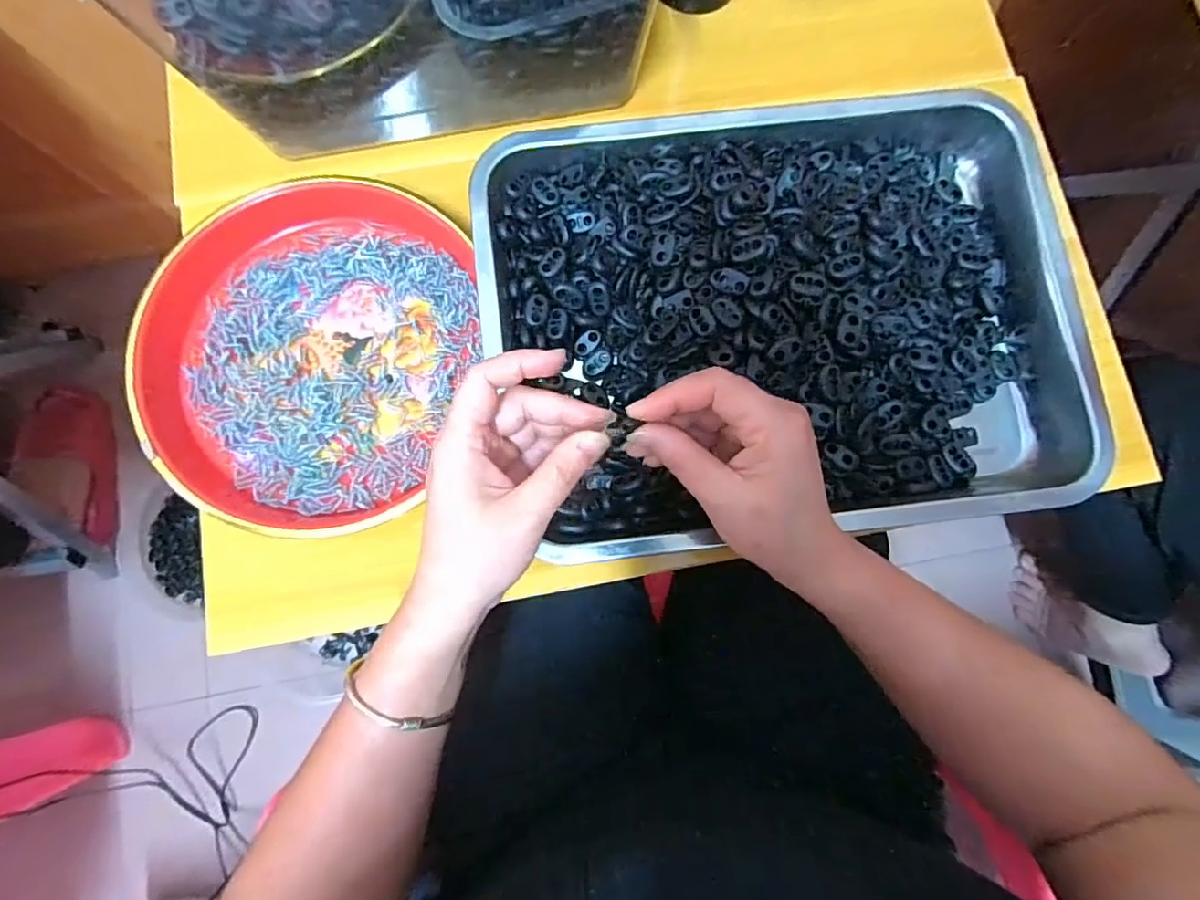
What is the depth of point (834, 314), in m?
0.318
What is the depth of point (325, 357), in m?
0.338
